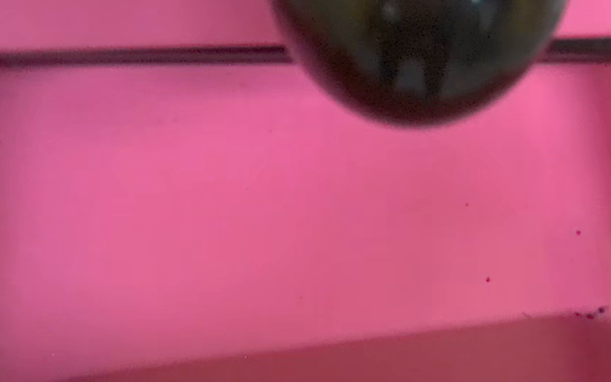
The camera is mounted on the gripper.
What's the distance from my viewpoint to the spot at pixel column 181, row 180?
Looks like 11.5 centimeters.
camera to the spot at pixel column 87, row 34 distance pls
Its depth is about 7.0 centimeters.
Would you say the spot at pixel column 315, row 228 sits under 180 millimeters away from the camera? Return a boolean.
true
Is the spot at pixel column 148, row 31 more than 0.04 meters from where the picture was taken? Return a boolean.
true
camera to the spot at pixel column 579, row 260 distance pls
Approximately 11.2 centimeters.
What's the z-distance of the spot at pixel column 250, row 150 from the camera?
11.9 centimeters from the camera.
